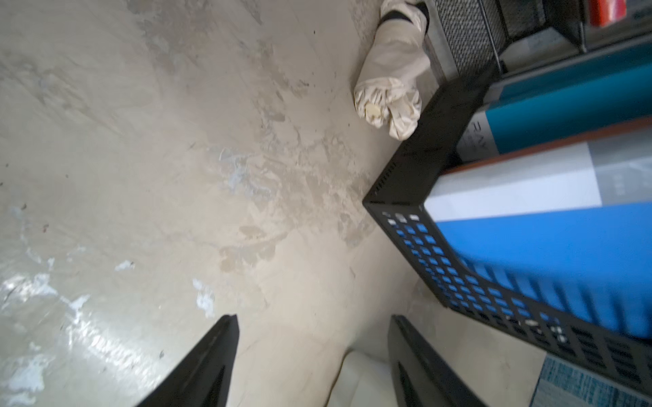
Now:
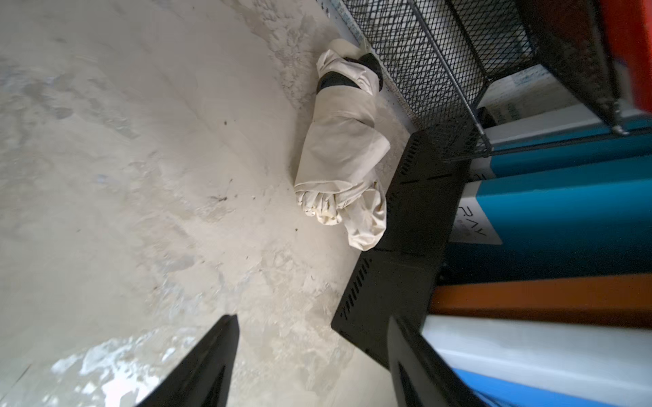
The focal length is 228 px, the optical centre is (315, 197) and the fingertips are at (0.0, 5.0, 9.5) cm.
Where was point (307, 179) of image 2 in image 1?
[367, 79]
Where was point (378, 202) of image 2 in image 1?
[416, 99]
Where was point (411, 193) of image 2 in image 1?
[434, 122]
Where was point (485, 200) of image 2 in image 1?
[492, 113]
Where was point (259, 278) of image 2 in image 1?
[321, 148]
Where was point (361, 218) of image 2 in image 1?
[403, 108]
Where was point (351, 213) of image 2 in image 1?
[396, 105]
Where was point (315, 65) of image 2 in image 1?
[379, 8]
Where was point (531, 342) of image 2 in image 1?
[507, 171]
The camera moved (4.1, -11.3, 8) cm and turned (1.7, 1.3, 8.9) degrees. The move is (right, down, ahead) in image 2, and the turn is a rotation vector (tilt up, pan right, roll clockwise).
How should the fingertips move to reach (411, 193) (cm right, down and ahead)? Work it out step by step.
In image 1: (434, 122)
Lens distortion: small
Without the rotation = (434, 122) rotated by (-1.7, -1.3, -8.9) degrees = (414, 113)
Parallax in y = 113 - 193 = -80 px
Pixels from centre = 113 - 197 = -84 px
Depth = (focal length * move down - pixels from centre * move ahead) / parallax = (228 * (-11.3) - (-84) * 8) / (-80) = (-2576.4 - (-672)) / (-80) = -1904.4 / (-80) = 23.8 cm
Right of the camera = (x - centre x) * depth / focal length = (411 - 315) * 23.8 / 228 = 10.0 cm
Down from the camera = (y - centre y) * depth / focal length = (193 - 197) * 23.8 / 228 = -0.4 cm
From the fingertips = (right, down, depth) - fingertips = (10.0, -0.4, 23.8) - (0.0, 5.0, 9.5) = (10.0, -5.4, 14.3) cm
Between the fingers? no
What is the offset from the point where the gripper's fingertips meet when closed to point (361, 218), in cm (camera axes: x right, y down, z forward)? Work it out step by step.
In image 1: (403, 108)
Lens distortion: small, but non-square pixels can throw off triangulation
Estimated depth: about 17.6 cm
Right of the camera = (x - centre x) * depth / focal length = (361 - 315) * 17.6 / 228 = 3.6 cm
Down from the camera = (y - centre y) * depth / focal length = (218 - 197) * 17.6 / 228 = 1.6 cm
From the fingertips = (right, down, depth) - fingertips = (3.6, 1.6, 17.6) - (0.0, 5.0, 9.5) = (3.6, -3.4, 8.1) cm
Between the fingers? no
